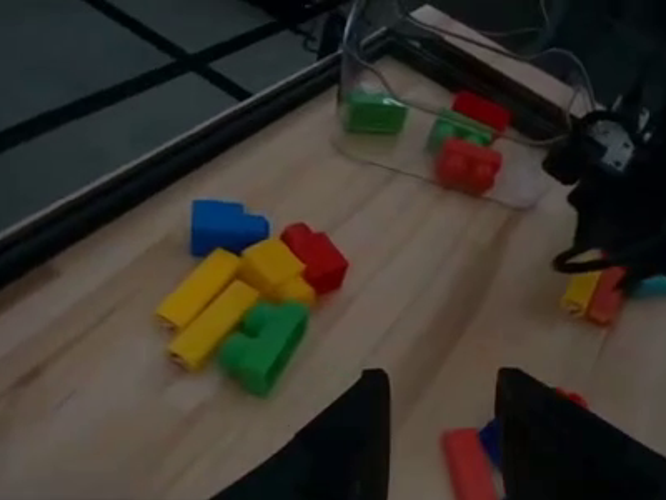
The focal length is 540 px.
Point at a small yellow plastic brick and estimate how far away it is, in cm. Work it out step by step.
Location: (193, 344)
Edge pixels: (178, 363), (246, 285)
Span in pixels = √((246 − 178)² + (363 − 285)²) = 103 px
True span ≈ 7.5 cm
Distance from the camera = focal length × true span ÷ span in pixels = 540 × 7.5 ÷ 103 = 39.3 cm
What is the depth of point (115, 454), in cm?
32.1
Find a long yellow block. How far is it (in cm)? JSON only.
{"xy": [583, 285], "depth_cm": 51.7}
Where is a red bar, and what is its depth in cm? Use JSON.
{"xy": [465, 452], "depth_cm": 37.4}
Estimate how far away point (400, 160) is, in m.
0.571
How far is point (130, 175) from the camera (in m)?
0.432
